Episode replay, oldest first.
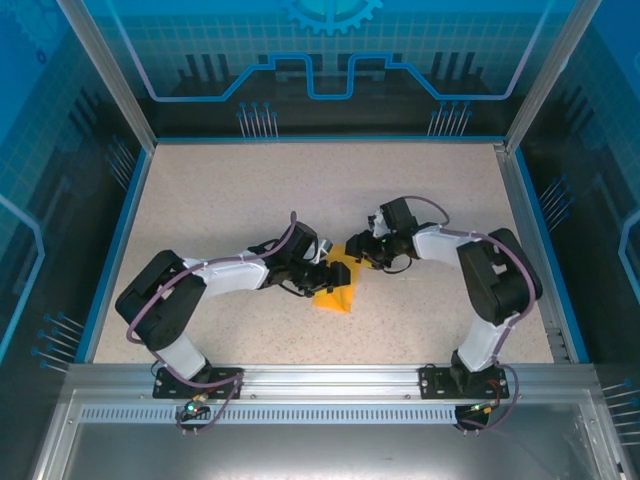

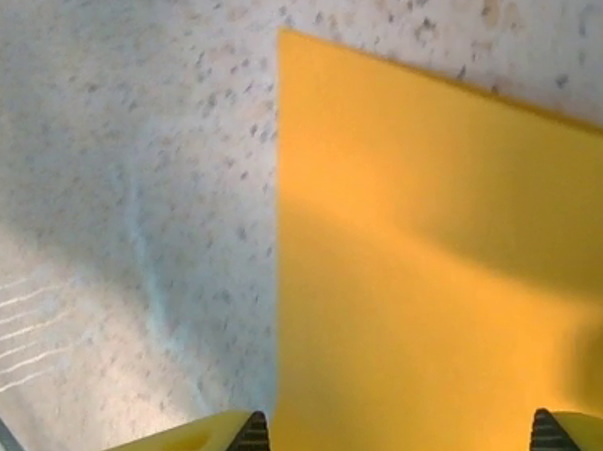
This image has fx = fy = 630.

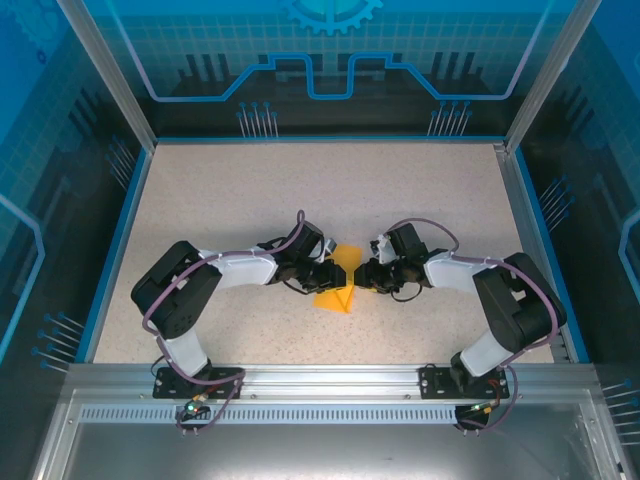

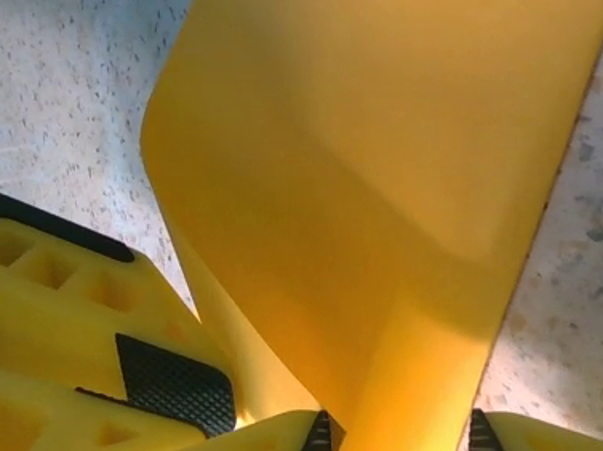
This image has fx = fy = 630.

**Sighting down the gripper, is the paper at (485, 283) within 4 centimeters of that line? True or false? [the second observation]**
True

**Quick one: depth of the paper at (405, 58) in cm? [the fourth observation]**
11 centimeters

